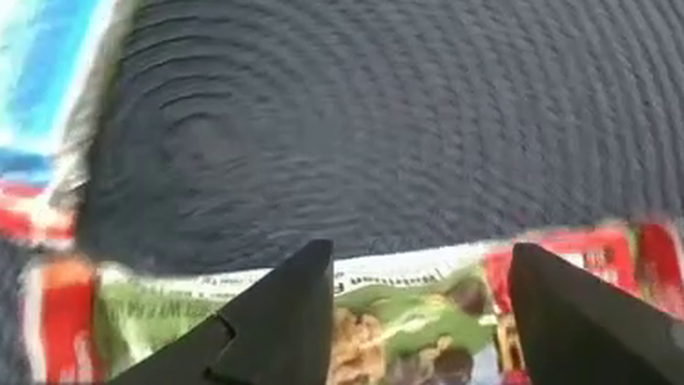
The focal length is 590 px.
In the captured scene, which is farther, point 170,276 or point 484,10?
point 484,10

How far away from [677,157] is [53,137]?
0.142 m

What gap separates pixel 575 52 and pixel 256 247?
0.309 feet

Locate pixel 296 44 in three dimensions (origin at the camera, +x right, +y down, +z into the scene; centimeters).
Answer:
(-1.1, -3.6, 14.3)

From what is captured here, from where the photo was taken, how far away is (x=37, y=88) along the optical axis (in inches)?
4.66

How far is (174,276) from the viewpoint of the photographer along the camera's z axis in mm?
127

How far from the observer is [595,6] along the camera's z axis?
0.153 m

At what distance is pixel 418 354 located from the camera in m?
0.113

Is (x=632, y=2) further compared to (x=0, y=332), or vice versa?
(x=632, y=2)

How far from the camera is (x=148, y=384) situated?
5.9 centimetres

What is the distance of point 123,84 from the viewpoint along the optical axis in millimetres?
136

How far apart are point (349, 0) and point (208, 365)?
10.8cm

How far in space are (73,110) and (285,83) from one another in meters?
0.046

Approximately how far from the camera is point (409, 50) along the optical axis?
0.145 m

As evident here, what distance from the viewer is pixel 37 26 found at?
0.120 m

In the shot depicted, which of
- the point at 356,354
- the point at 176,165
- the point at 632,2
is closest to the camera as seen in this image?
the point at 356,354

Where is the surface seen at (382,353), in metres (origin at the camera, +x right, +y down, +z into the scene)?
(0.008, 0.030, 0.113)

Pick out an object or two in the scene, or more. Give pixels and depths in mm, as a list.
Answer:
- round dark woven mat (513, 33): 148 mm
- green-and-red foil-wrapped granola bar (385, 327): 113 mm
